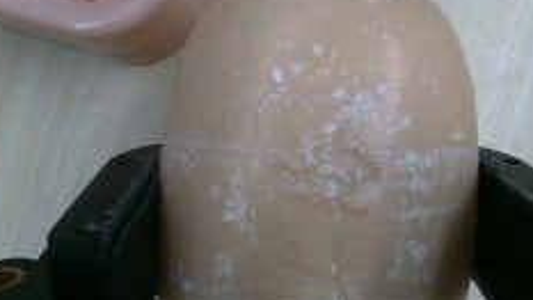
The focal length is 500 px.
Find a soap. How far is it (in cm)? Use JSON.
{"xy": [316, 184], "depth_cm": 7.2}
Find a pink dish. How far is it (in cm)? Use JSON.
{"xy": [126, 1], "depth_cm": 10.8}
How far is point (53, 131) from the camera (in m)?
0.141
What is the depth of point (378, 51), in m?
0.074
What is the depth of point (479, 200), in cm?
8.6
